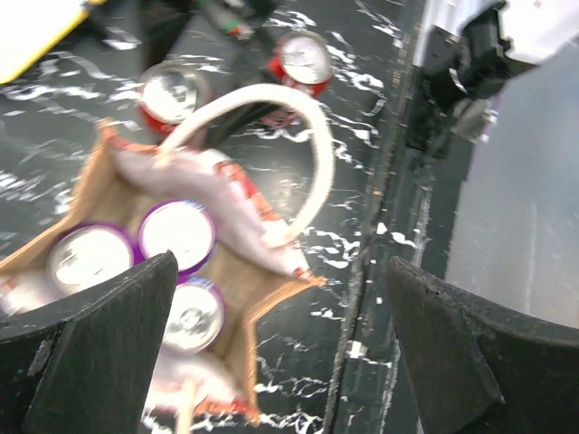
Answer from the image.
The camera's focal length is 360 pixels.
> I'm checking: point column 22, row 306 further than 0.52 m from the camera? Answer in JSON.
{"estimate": false}
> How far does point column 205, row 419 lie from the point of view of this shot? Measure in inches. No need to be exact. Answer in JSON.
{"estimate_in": 15}
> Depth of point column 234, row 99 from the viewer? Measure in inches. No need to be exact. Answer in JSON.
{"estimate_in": 8}
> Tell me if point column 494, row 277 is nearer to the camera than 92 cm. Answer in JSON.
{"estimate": true}
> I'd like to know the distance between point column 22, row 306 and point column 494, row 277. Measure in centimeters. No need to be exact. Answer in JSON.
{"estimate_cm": 57}
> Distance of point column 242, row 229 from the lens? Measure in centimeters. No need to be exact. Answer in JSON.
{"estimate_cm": 33}
